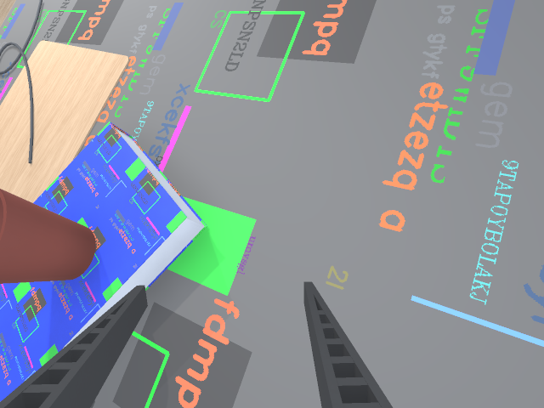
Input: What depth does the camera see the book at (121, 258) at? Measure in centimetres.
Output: 29.2
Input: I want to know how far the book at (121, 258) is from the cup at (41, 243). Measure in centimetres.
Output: 6.2
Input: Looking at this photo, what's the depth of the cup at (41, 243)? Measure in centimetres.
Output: 25.1
